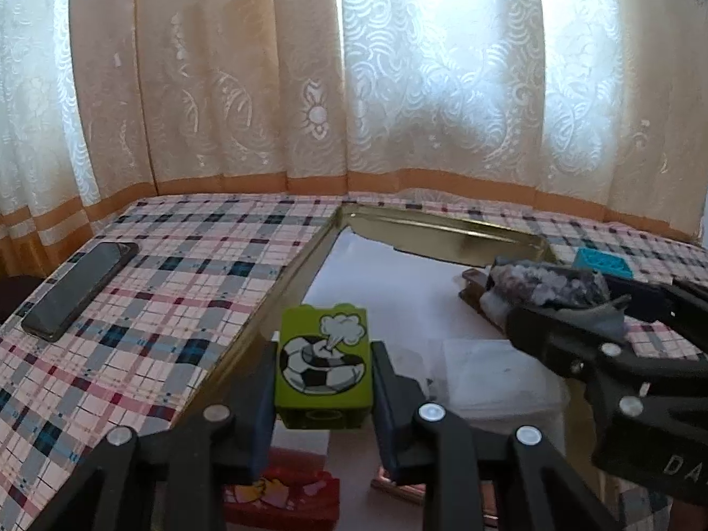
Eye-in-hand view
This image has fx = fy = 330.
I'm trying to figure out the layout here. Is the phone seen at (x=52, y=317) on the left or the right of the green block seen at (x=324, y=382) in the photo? Left
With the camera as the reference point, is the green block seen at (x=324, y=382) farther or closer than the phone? Closer
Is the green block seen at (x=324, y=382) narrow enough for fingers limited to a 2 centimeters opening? No
